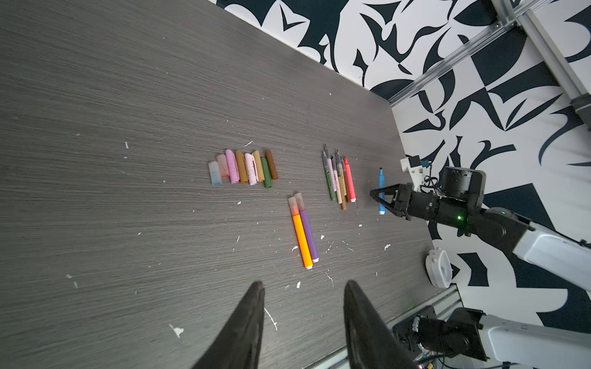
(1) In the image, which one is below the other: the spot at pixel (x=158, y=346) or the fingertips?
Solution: the spot at pixel (x=158, y=346)
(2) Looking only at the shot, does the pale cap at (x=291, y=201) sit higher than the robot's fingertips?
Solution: yes
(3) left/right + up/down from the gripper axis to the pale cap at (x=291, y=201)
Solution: left: 18 mm / down: 149 mm
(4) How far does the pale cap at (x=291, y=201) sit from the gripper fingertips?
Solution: 336 mm
